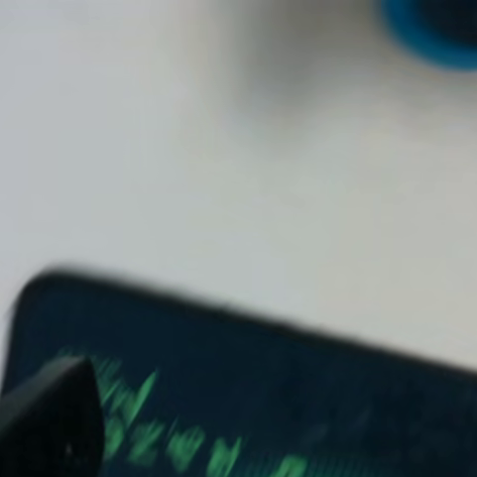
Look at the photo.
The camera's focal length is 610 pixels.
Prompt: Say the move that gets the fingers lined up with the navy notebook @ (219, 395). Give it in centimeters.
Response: 4.2 cm to the left, 6.9 cm down

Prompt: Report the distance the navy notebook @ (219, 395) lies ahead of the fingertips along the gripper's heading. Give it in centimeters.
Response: 9.2 cm

